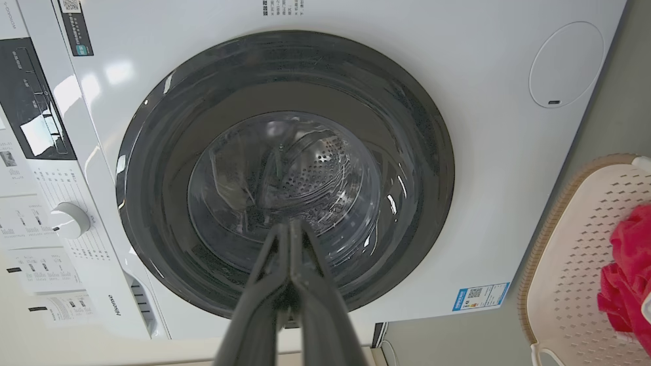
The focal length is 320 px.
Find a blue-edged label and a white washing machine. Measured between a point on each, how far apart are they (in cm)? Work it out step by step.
Blue-edged label: at (481, 296), depth ≈ 61.9 cm
White washing machine: at (356, 101), depth ≈ 39.5 cm
Gap across the image ≈ 43.9 cm
Depth gap = 61.9 - 39.5 = 22.4 cm
Distance = sqrt(gap across the image^2 + depth gap^2) = sqrt(43.9^2 + 22.4^2) = 49.3 cm
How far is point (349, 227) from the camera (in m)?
0.54
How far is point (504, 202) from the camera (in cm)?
50.0
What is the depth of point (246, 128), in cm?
45.3
